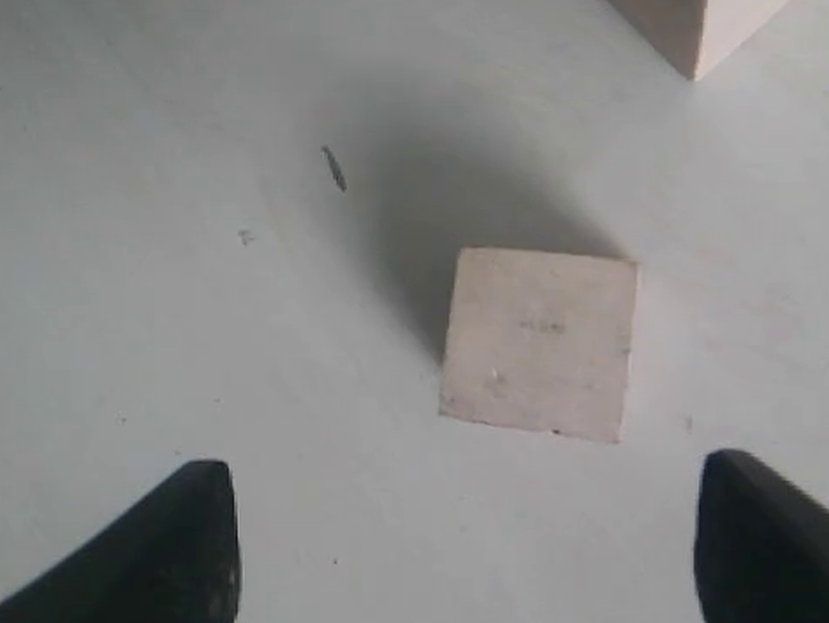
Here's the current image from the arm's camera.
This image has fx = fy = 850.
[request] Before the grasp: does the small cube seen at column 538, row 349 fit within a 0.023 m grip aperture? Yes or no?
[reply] no
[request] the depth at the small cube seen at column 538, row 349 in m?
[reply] approx. 0.181 m
